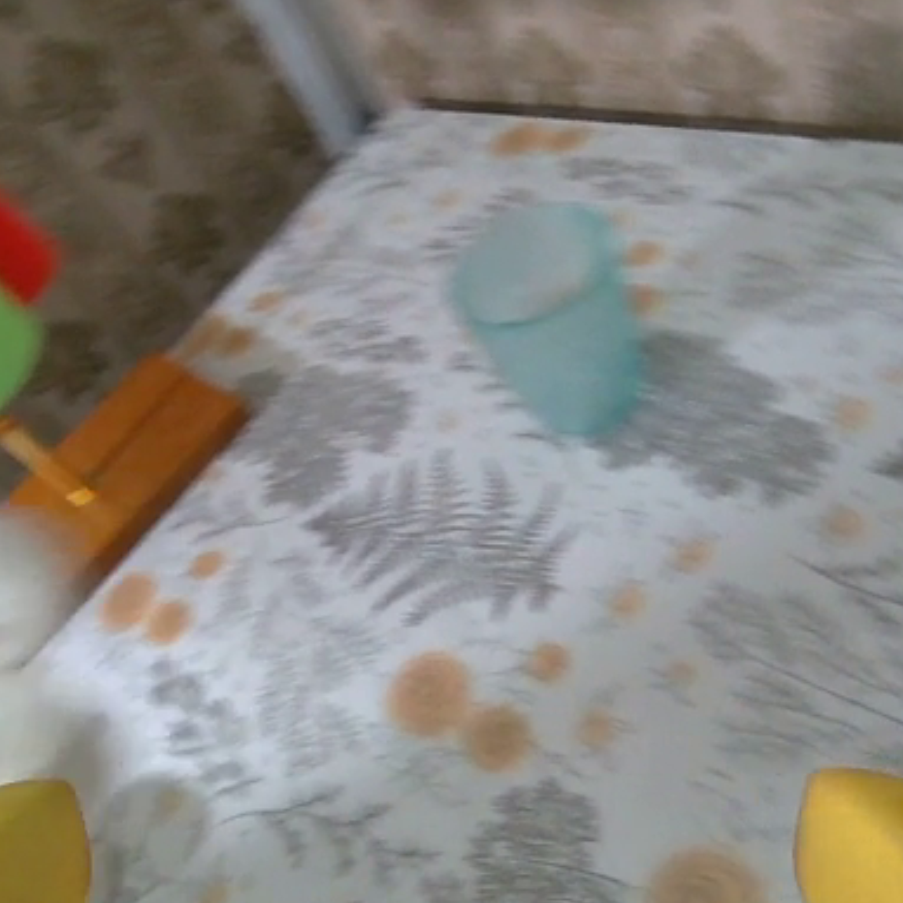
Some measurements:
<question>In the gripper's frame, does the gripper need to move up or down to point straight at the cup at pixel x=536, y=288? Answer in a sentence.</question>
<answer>To aim directly at the cup at pixel x=536, y=288, the end effector must shift, in its own frame, down.</answer>
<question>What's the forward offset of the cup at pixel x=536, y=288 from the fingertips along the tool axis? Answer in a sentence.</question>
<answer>To be level with the cup at pixel x=536, y=288, the gripper must still advance 372 mm.</answer>
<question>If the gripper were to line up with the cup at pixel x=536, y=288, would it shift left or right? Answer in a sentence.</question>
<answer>Compared with the jaws, the cup at pixel x=536, y=288 is off to the right.</answer>
